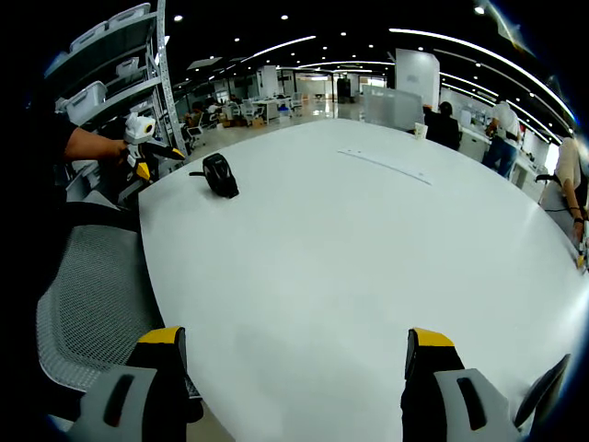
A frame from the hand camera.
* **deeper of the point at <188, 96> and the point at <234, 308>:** the point at <188, 96>
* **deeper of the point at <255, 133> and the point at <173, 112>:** the point at <255, 133>
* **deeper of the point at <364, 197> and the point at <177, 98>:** the point at <177, 98>
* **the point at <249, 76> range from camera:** 4.61 m
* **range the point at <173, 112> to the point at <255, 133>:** 3.04 m
